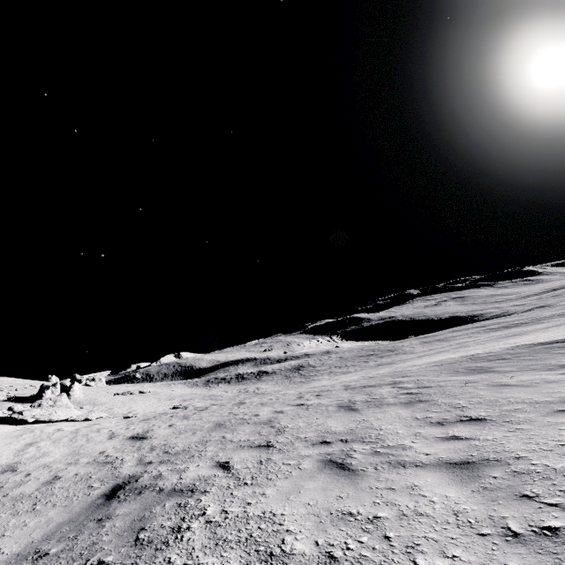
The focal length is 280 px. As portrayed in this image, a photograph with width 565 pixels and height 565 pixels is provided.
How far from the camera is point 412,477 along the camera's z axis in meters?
3.46

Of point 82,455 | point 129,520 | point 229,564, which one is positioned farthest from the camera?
point 82,455

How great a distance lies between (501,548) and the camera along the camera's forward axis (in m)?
2.04

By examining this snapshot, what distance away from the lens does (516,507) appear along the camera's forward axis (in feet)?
8.05

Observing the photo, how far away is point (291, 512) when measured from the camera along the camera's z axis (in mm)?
3102

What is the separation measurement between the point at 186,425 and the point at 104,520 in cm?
631

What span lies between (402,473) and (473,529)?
4.53 feet

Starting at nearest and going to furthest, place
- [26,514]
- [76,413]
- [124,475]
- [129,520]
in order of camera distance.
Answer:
[129,520]
[26,514]
[124,475]
[76,413]

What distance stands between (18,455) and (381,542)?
1131 centimetres

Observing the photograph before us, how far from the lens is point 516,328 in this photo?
157 feet

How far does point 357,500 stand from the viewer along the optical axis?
122 inches

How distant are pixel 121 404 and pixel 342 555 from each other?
42.8 meters

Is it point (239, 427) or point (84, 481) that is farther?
point (239, 427)

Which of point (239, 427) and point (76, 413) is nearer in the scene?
point (239, 427)

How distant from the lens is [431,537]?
2.30 m

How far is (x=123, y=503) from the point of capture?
445cm

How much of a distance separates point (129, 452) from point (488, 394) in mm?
9320

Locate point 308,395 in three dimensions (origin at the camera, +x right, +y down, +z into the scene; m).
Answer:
(1.21, 5.22, 13.10)

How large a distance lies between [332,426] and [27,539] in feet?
18.0

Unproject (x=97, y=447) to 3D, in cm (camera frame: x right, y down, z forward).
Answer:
(-582, 518, 888)

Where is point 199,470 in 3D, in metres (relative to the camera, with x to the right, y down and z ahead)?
(-1.57, 3.54, 5.33)

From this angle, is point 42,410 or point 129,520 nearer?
point 129,520

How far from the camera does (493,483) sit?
292 centimetres
